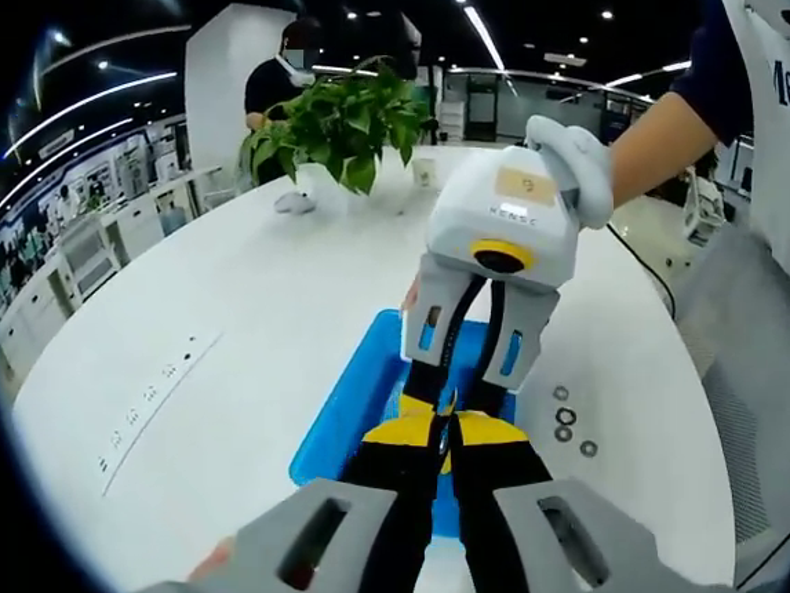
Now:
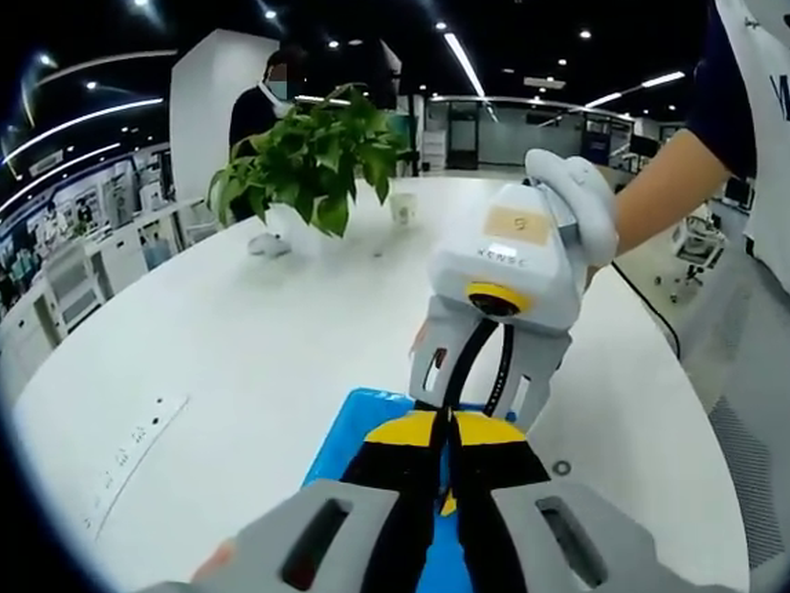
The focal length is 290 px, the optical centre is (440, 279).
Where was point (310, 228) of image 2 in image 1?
[339, 186]
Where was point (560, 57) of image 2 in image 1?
[581, 35]
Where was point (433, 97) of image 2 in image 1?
[452, 68]
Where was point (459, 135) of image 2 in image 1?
[478, 107]
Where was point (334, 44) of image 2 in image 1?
[352, 16]
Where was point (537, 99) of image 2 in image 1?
[557, 75]
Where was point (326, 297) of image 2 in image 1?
[352, 247]
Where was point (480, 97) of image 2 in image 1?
[500, 70]
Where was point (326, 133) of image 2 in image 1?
[356, 100]
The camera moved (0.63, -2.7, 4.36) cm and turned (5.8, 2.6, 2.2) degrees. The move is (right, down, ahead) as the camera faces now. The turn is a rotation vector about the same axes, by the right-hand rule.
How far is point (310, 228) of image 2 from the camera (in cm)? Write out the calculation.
Same point in image 1: (339, 186)
Lens distortion: too large to triangulate
Estimated depth ≈ 52.2 cm
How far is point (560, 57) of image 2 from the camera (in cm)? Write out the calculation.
Same point in image 1: (581, 35)
Lens distortion: too large to triangulate
Estimated depth ≈ 325.5 cm
